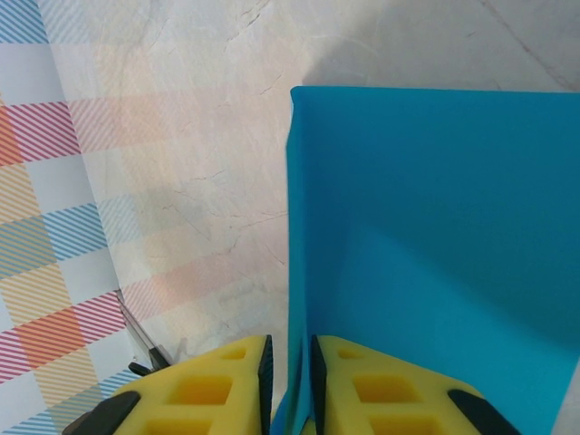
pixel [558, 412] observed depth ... 9.1 cm.
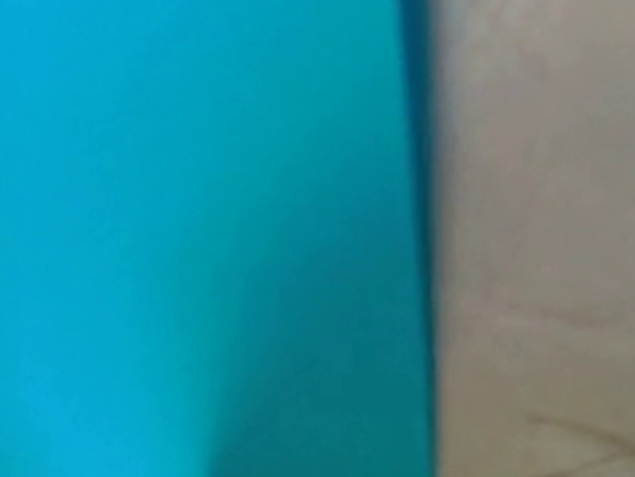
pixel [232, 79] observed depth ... 7.4 cm.
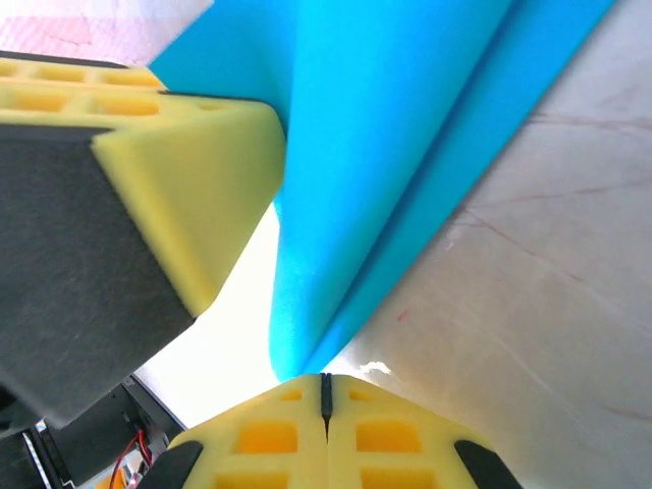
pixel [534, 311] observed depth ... 6.2 cm.
